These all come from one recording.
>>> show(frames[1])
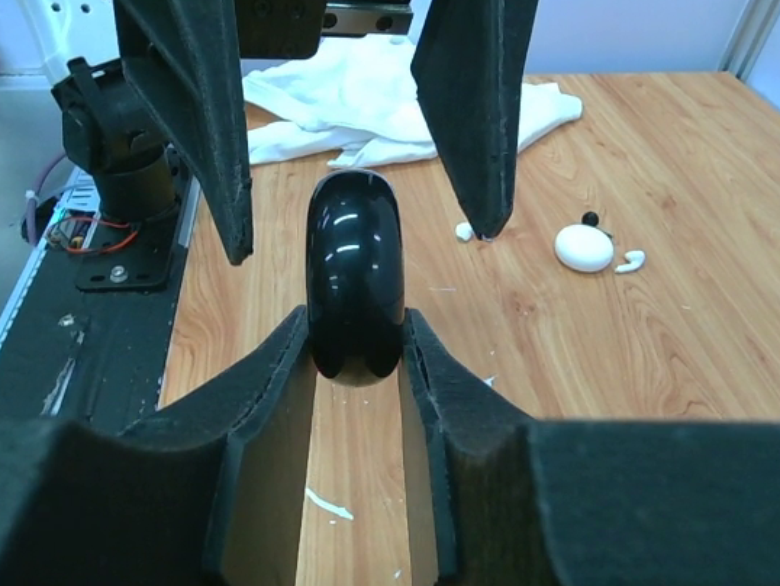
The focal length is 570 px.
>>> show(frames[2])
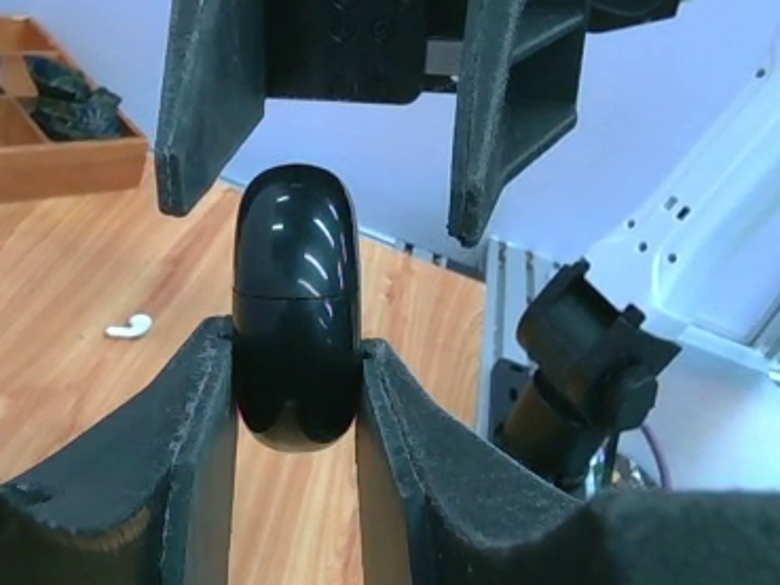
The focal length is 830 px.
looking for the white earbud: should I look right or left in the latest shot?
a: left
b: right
a
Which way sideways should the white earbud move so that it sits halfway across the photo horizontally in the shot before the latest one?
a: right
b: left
b
